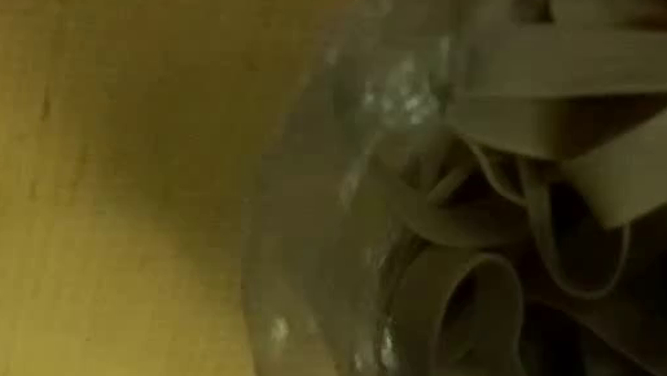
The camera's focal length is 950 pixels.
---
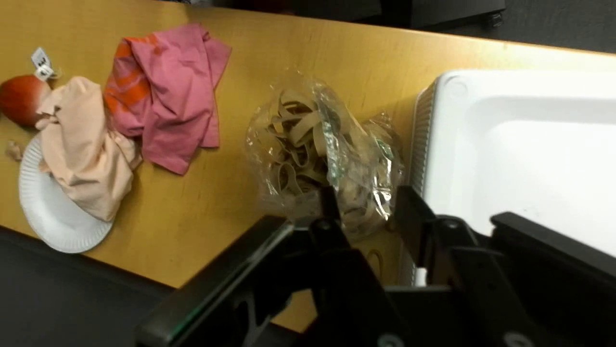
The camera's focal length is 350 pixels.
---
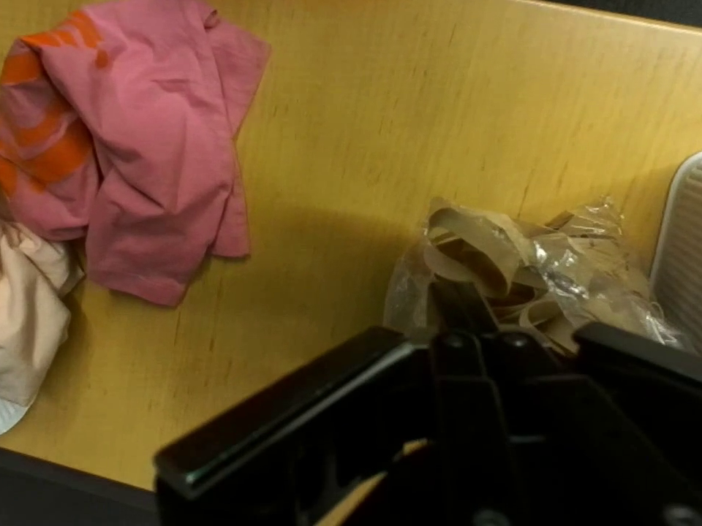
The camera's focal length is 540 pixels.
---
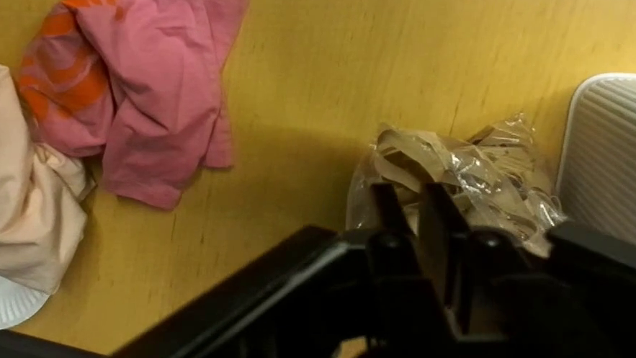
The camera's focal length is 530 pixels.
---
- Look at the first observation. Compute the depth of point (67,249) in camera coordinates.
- From the lens, point (67,249) is about 40.6 cm away.
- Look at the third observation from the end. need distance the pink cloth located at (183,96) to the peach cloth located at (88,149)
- The distance separating the pink cloth located at (183,96) and the peach cloth located at (88,149) is roughly 16.5 cm.
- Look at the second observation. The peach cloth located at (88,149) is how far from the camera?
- The estimated depth of the peach cloth located at (88,149) from the camera is 52.9 cm.
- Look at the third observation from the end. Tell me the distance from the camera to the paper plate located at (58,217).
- The range from the camera to the paper plate located at (58,217) is 64.3 cm.
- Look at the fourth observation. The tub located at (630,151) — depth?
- The camera's distance to the tub located at (630,151) comes out to 33.7 cm.
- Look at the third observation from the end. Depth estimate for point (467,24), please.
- The distance from the camera to point (467,24) is 115.7 cm.
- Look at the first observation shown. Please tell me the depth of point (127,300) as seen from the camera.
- From the look of it, point (127,300) is 40.4 cm from the camera.
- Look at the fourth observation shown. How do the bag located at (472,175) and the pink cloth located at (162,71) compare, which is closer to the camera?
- Comparing how far the bag located at (472,175) and the pink cloth located at (162,71) are from the camera, the nearer is the bag.
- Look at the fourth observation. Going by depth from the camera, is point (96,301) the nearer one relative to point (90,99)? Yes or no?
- no
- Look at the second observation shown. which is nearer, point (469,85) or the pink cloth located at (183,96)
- Looking at point (469,85) and the pink cloth located at (183,96), the camera sits closer to point (469,85).
